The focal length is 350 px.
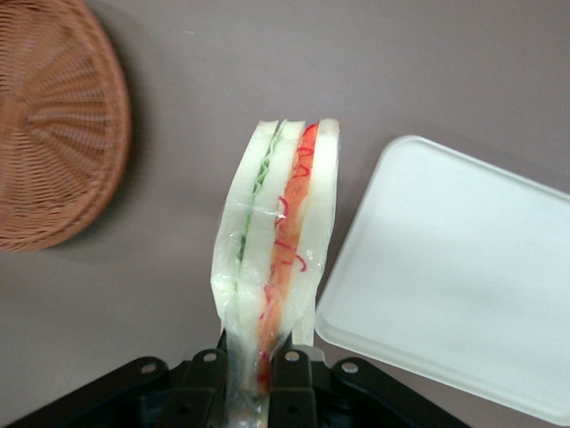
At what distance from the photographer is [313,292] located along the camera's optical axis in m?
0.154

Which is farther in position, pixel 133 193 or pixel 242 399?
pixel 133 193

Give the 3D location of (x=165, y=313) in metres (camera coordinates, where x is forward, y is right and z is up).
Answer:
(0.442, -0.157, -0.122)

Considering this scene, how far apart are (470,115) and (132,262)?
1.405 ft

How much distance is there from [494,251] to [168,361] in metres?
0.432

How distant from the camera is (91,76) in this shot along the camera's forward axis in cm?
36.5

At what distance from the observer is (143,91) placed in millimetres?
379

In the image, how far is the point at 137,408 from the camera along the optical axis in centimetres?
10.3

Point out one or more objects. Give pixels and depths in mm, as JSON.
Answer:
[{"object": "basket", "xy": [62, 124], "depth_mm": 377}, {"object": "tray", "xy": [444, 277], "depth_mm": 410}, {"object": "wrapped wedge", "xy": [277, 241], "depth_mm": 155}]

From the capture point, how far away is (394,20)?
354 millimetres

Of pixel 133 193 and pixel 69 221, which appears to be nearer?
pixel 69 221

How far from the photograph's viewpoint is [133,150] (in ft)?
1.295

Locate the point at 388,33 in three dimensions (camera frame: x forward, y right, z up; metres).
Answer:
(0.357, 0.105, 0.192)

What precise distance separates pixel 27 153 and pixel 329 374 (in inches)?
16.97

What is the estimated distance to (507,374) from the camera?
43.5cm

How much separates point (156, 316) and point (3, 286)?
0.203 meters

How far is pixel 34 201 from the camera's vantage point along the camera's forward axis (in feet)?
1.316

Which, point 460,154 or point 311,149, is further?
point 460,154
